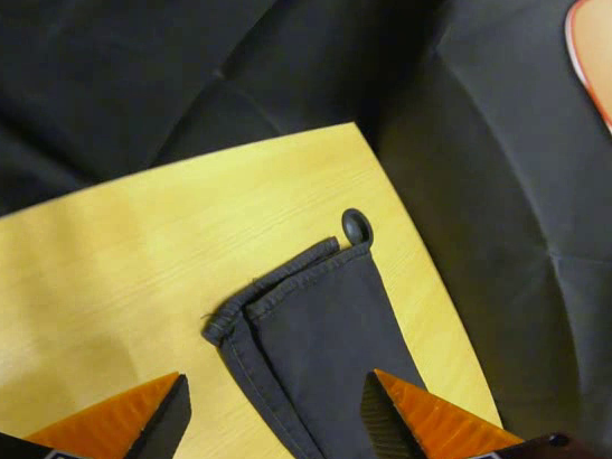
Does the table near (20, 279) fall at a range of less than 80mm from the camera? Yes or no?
no
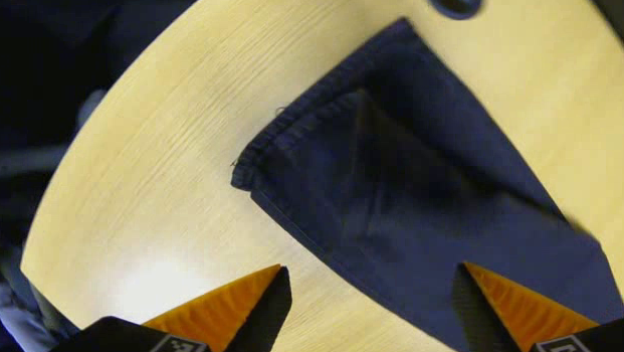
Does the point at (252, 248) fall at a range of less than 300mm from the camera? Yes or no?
yes
